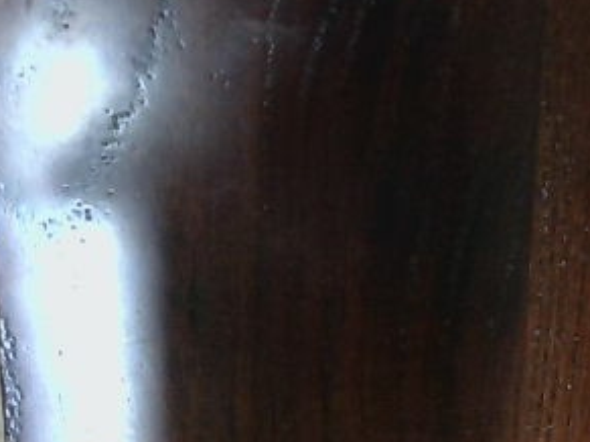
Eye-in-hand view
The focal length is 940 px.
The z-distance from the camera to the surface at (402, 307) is 0.26 metres.
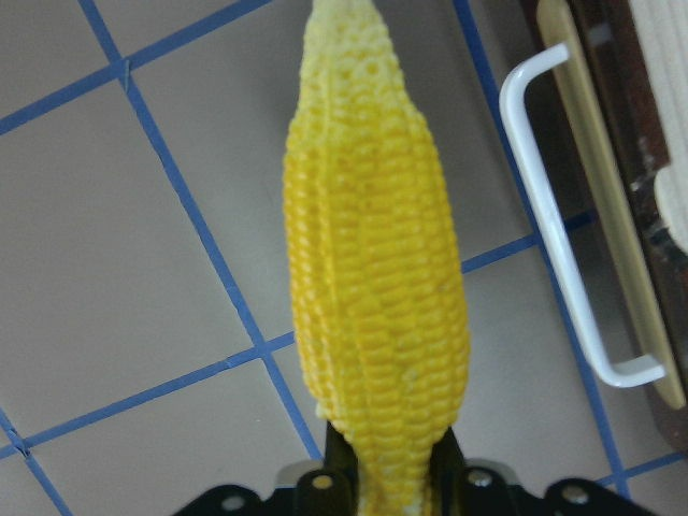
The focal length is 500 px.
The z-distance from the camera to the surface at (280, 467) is 0.44 metres.
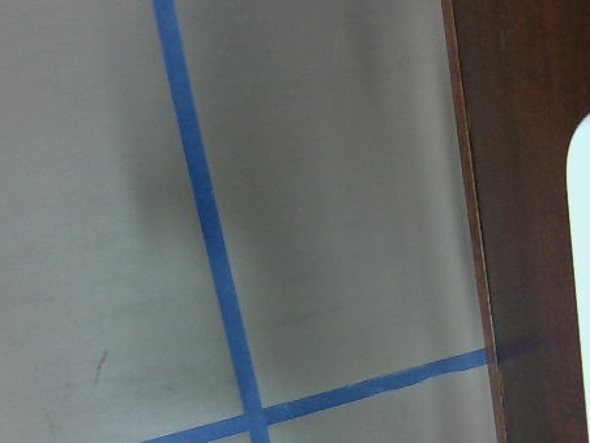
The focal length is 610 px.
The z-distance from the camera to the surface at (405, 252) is 0.33 metres.
